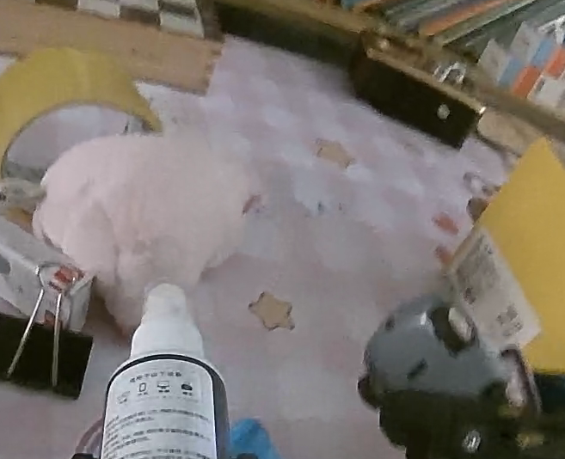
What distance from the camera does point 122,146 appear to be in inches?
10.72

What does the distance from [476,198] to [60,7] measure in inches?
14.90

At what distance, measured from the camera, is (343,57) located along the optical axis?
685 millimetres

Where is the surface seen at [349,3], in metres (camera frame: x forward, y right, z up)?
(0.719, 0.085, 0.263)

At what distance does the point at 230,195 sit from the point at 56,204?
84mm

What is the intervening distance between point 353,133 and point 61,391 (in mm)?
372

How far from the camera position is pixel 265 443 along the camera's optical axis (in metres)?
0.233

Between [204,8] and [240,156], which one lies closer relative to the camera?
[240,156]

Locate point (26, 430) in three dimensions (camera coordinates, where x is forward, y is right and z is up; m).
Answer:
(0.226, -0.098, -0.077)

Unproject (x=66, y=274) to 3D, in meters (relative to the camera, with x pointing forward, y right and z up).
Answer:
(0.250, -0.087, -0.018)

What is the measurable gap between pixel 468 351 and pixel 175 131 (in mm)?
296

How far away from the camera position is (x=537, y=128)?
78.8cm

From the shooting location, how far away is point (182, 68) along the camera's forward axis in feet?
1.553

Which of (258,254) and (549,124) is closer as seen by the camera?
(258,254)

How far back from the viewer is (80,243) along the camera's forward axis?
0.833ft

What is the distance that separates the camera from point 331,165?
1.600 ft

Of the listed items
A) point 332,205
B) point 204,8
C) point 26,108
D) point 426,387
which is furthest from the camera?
point 204,8

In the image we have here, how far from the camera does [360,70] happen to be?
597 mm

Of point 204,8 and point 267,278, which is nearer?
point 267,278

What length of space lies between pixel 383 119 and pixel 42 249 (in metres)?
0.416

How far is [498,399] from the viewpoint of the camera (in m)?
0.178

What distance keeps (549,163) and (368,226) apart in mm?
136

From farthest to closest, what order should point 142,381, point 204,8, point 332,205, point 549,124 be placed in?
point 549,124 → point 204,8 → point 332,205 → point 142,381
